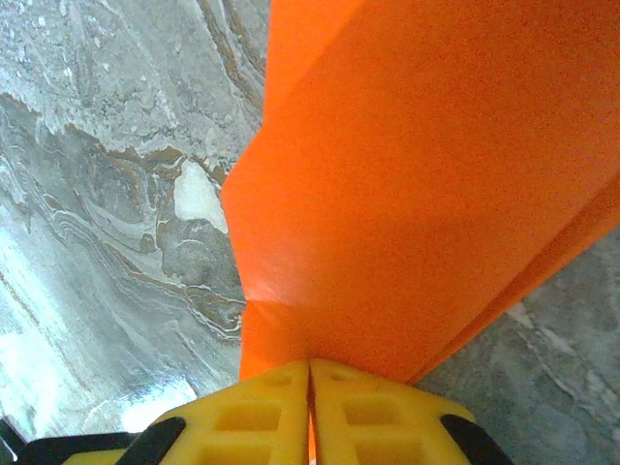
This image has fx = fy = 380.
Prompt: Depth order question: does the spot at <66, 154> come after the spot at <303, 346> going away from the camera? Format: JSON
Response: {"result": true}

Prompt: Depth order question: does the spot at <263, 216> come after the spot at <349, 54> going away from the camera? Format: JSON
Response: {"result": true}

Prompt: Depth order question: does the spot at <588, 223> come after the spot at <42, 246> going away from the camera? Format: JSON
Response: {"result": false}

